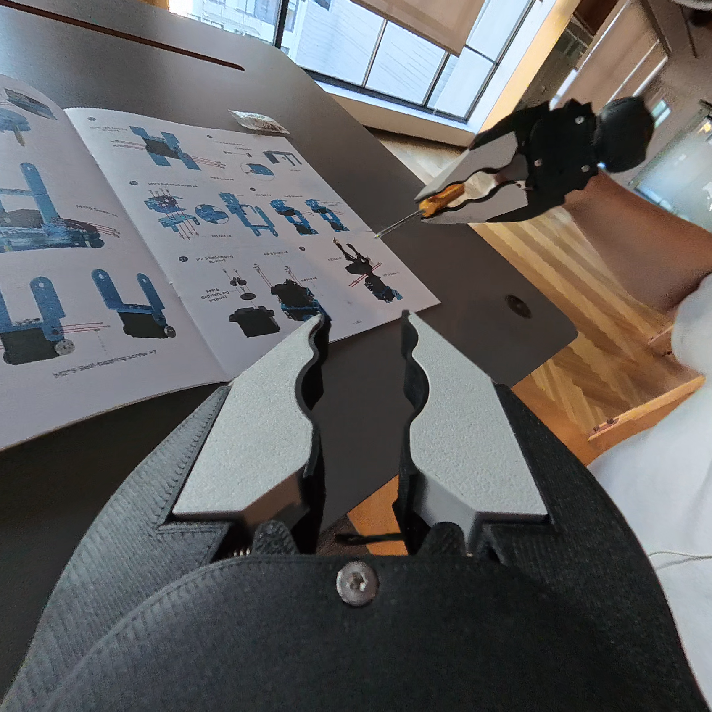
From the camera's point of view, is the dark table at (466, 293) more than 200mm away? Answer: yes
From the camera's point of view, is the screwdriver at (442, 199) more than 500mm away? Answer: no
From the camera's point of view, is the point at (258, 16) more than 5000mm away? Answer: no
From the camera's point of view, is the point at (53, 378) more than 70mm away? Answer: yes
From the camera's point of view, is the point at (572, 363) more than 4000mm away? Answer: no
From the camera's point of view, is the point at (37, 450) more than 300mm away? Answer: no
